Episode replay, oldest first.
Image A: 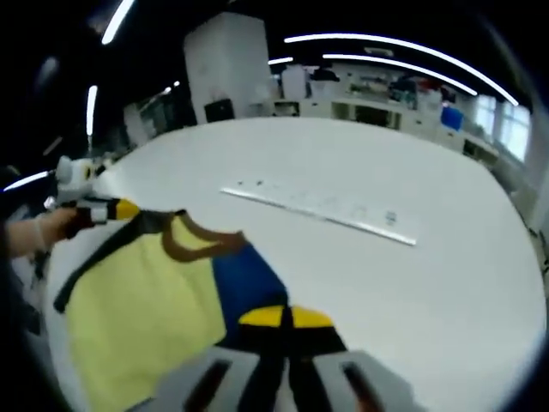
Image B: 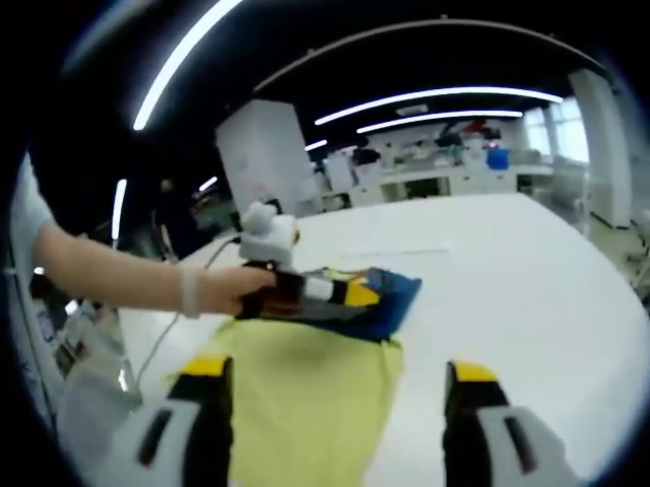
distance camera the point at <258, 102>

243.8cm

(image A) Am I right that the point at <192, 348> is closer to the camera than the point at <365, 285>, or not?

Yes

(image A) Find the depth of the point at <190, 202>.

28.0cm

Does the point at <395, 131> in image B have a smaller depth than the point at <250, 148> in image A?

No

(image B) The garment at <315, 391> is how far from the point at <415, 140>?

638.0cm

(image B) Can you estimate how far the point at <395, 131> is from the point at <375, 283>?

627.9cm

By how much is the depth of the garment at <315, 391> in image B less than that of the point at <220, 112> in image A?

183.6cm

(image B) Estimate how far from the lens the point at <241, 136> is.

264.1cm

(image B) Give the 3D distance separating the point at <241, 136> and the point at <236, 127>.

20.1cm

